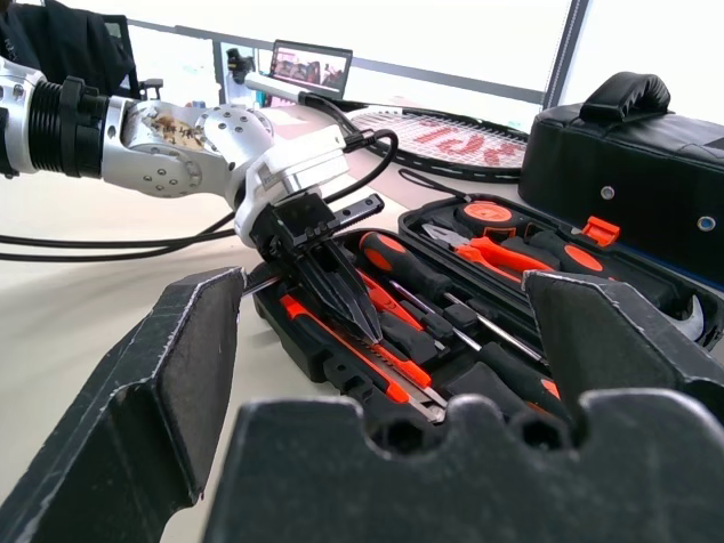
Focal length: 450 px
Which one is closer up, the surface at 26,288 or the surface at 168,464?
the surface at 168,464
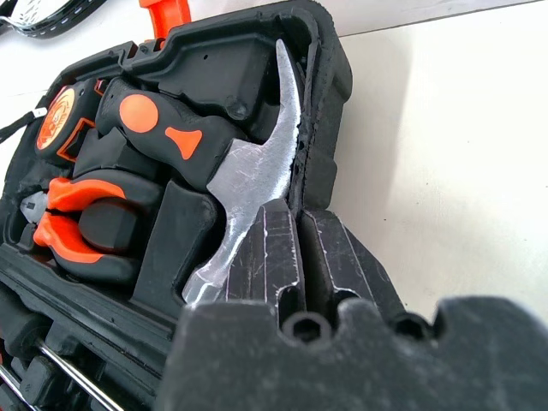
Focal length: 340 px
Which one is closer up, the surface at 142,101 or the surface at 279,217?
the surface at 279,217
